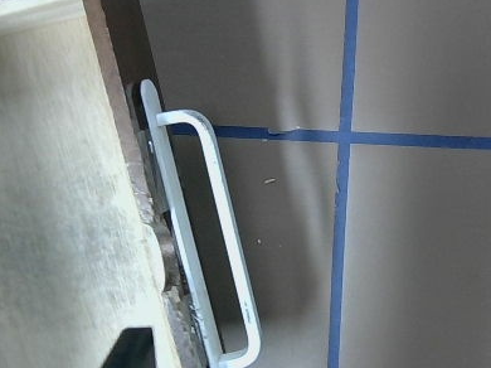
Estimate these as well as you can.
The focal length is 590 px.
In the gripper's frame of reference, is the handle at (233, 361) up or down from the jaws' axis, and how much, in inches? The gripper should go 4.1 in down.
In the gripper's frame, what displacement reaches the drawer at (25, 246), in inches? Go 7.7 in left, 1.8 in down and 9.1 in forward.
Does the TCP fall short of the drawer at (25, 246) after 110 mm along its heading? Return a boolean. True
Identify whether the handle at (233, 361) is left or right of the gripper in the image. My answer: left.
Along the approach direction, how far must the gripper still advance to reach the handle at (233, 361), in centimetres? The handle at (233, 361): 18.7 cm.
